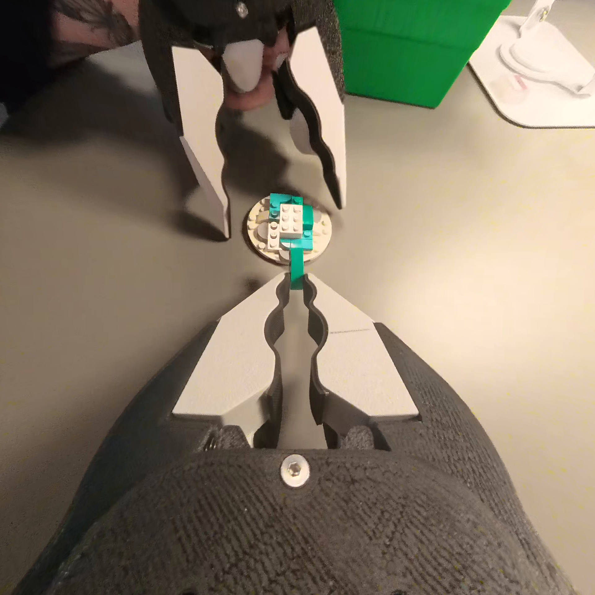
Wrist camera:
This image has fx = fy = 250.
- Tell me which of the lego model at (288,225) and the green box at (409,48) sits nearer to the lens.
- Looking at the lego model at (288,225) and the green box at (409,48), the camera sits closer to the lego model.
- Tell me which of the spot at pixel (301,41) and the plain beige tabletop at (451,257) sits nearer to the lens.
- Looking at the spot at pixel (301,41) and the plain beige tabletop at (451,257), the camera sits closer to the spot at pixel (301,41).
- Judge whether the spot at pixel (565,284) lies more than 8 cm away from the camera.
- yep
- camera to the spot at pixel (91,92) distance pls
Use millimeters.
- Along the camera's viewing axis, the spot at pixel (91,92) is 232 mm out.
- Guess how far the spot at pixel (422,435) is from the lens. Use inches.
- The spot at pixel (422,435) sits 2 in from the camera.
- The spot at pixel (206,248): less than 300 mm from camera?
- yep
